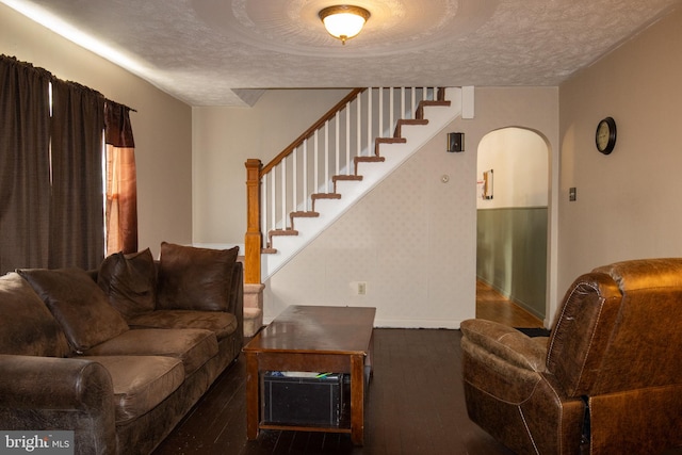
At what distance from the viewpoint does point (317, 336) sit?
2.80 meters

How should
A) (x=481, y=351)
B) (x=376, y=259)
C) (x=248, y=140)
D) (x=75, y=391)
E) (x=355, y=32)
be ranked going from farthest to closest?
(x=248, y=140), (x=376, y=259), (x=355, y=32), (x=481, y=351), (x=75, y=391)

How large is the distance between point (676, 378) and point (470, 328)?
0.88 metres

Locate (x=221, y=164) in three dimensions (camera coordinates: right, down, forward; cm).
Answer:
(-153, -81, 618)

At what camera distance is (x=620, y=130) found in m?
3.74

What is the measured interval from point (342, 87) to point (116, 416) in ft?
12.9

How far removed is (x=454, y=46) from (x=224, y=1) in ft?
5.84

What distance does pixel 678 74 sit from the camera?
120 inches

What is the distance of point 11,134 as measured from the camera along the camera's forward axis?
298cm

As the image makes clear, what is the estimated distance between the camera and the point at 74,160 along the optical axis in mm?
3580

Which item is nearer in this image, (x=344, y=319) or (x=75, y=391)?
(x=75, y=391)

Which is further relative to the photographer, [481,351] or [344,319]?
[344,319]

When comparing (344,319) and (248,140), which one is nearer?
(344,319)

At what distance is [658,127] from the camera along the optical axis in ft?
10.7

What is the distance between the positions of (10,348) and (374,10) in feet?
8.88

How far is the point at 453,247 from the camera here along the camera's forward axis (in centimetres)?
516

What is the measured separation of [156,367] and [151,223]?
286cm

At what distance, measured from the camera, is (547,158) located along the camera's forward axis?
5.49m

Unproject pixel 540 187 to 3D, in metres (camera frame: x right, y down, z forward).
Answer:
(2.36, -0.48, 5.71)

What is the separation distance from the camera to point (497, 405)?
2.32 metres

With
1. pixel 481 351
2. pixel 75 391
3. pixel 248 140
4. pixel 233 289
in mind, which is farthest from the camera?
pixel 248 140

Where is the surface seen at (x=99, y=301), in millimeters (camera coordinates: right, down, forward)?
(-1446, 441, 2891)

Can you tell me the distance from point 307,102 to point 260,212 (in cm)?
179
